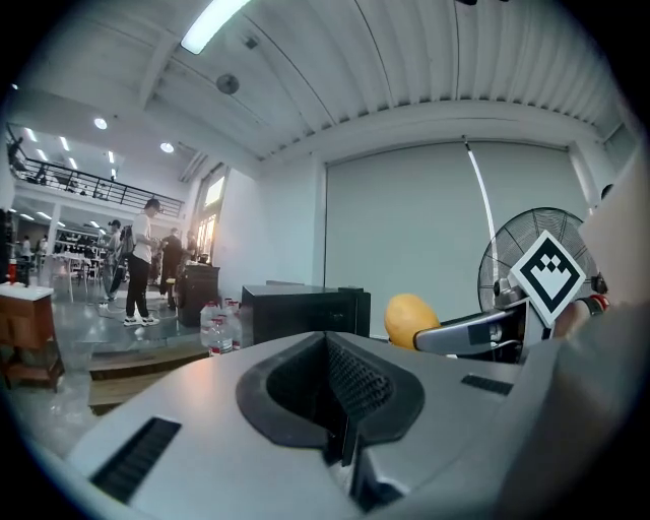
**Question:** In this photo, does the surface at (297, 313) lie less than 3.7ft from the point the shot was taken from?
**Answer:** yes

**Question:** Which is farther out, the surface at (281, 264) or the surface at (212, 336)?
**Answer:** the surface at (281, 264)

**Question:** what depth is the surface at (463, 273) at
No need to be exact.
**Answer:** 4ft

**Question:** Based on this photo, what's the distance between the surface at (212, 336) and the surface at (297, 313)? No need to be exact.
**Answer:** 5ft

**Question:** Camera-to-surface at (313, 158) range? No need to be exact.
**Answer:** 6ft

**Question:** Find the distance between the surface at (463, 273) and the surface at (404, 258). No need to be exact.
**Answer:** 2ft

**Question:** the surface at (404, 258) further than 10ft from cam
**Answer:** no

